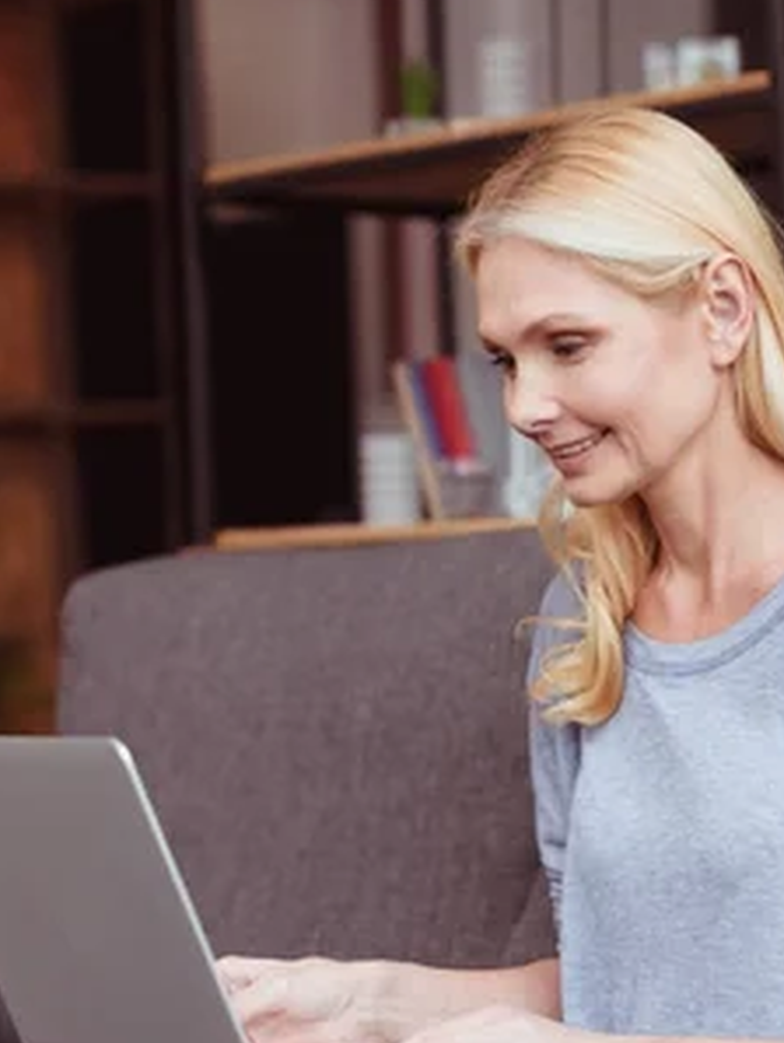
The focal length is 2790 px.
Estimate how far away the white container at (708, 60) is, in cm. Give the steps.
Endpoints: (675, 60), (742, 60)
Real span ~ 7.2 cm
Apparent span = 742 - 675 = 67 px
Distance = focal length * real span / apparent span = 2790 * 7.2 / 67 = 299.8 cm
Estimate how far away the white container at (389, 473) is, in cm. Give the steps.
Endpoints: (386, 430), (392, 527)
Real span ~ 11.3 cm
Apparent span = sqrt((392 - 386)**2 + (527 - 430)**2) = 97 px
Distance = focal length * real span / apparent span = 2790 * 11.3 / 97 = 325.0 cm
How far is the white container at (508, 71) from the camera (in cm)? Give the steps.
Endpoints: (505, 34), (505, 118)
Real span ~ 9.8 cm
Apparent span = 118 - 34 = 84 px
Distance = focal length * real span / apparent span = 2790 * 9.8 / 84 = 325.5 cm
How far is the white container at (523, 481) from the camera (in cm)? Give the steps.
Endpoints: (521, 434), (513, 520)
Real span ~ 9.5 cm
Apparent span = sqrt((521 - 513)**2 + (520 - 434)**2) = 86 px
Distance = focal length * real span / apparent span = 2790 * 9.5 / 86 = 308.2 cm
